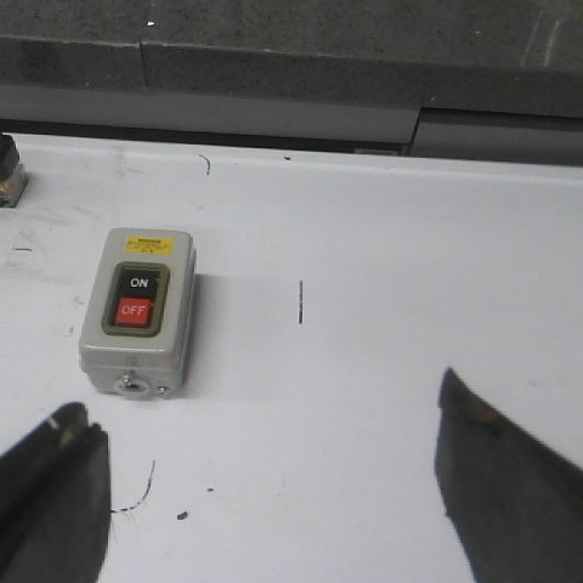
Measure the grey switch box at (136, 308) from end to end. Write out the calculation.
Real size ~ 10.5 cm
Edge pixels: (129, 396), (143, 230)
Size in the image = sqrt((143 - 129)**2 + (396 - 230)**2) = 167 px
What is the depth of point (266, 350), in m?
0.393
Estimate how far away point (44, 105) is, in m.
0.510
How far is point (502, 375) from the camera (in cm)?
38.7
